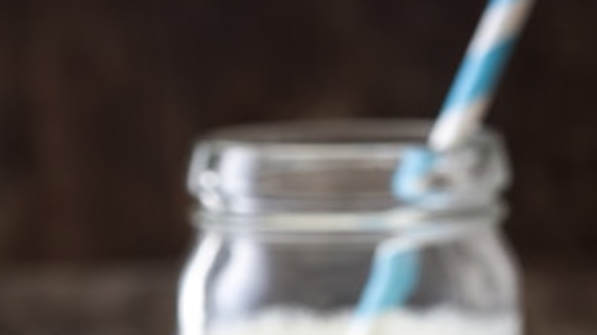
camera to the paper straw in jar @ (448, 132) distance pls
(Unit: cm) Tell me briefly.
Answer:
Maybe 74.8cm.
Depth reading at point (482, 314) in cm? Tell me briefly.
Answer:
About 76.6cm.
From the paper straw in jar @ (448, 132), how far is the jar rim @ (340, 170) in cm? Tell me briefly.
Answer:
It's about 2.7cm.
Is point (224, 304) less than 100cm away from where the picture was taken?
Answer:
yes
Along the viewing direction, how far away is the jar rim @ (340, 170) in cm? Tell me briefly.
Answer:
That's 74.6cm.
